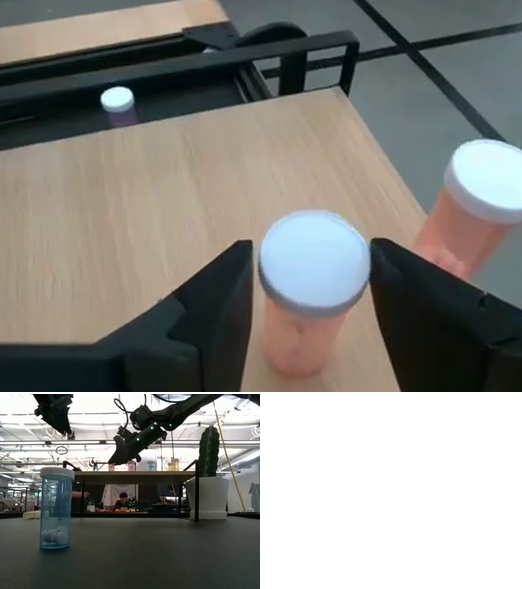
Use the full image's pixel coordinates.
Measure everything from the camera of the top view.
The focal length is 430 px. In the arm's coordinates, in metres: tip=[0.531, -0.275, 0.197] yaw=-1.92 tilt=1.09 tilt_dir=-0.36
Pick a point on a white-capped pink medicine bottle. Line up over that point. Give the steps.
White-capped pink medicine bottle: at (307, 289)
Going straight down, the gripper lands at: (310, 255)
Offset right in the picture ≈ -0.002 m
Offset up in the picture ≈ -0.012 m
Picture right, in the arm's axes = (cos(yaw), sin(yaw)) = (cos(-1.92), sin(-1.92)) = (-0.342, -0.940)
Picture up, in the arm's axes = (-sin(yaw), cos(yaw)) = (0.940, -0.342)
Move = offset right × picture right + offset up × picture up = -0.002 × (-0.342, -0.940) + (-0.012) × (0.940, -0.342) = (-0.011, 0.006) m
Target = tip + move = (0.531, -0.275) + (-0.011, 0.006) = (0.520, -0.269) m
Length of the move = √((-0.011)² + 0.006²) = 0.013 m
Lined up before moving (within 0.02 m)? 0.013 < 0.02, so yes
